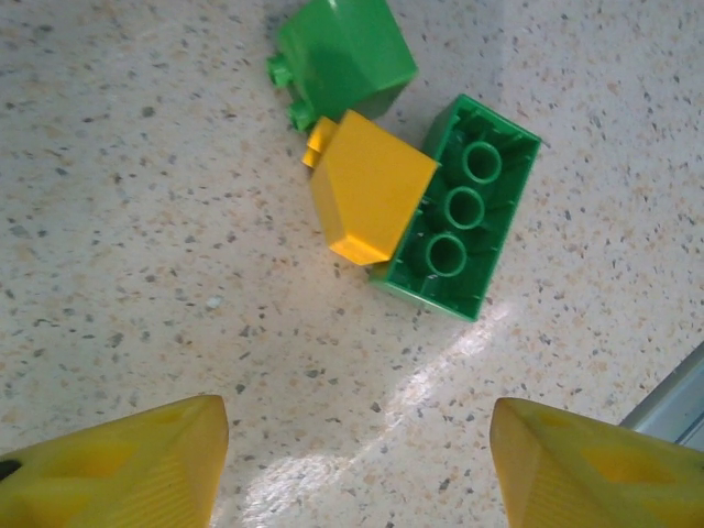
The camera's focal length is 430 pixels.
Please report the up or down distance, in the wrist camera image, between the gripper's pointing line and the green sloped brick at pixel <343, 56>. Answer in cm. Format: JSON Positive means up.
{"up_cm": 7.0}
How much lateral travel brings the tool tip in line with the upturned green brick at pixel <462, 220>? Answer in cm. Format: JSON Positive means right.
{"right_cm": 3.3}
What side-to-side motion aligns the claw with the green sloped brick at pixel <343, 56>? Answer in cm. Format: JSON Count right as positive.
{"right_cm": -0.5}
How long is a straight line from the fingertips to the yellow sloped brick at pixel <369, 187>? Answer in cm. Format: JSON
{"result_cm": 5.9}
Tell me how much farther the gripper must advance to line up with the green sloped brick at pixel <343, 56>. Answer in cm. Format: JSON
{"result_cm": 6.9}
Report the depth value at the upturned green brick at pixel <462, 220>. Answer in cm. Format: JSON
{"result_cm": 13.8}
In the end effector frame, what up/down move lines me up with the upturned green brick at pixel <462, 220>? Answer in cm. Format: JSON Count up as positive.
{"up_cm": 2.2}
